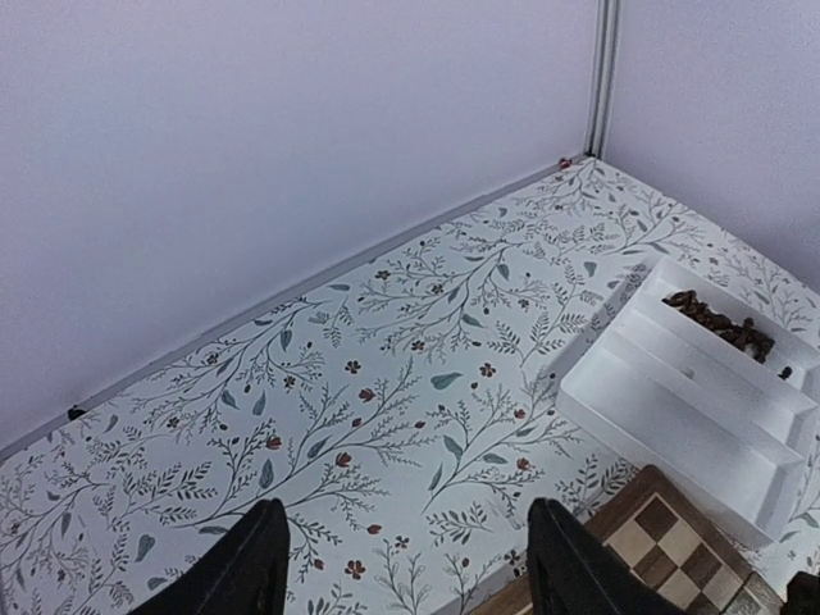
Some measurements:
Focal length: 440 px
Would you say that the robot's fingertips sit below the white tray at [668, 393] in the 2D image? Yes.
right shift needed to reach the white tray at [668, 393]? Yes.
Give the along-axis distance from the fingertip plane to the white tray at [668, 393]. 0.253 m.
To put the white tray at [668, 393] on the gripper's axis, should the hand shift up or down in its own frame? Down.
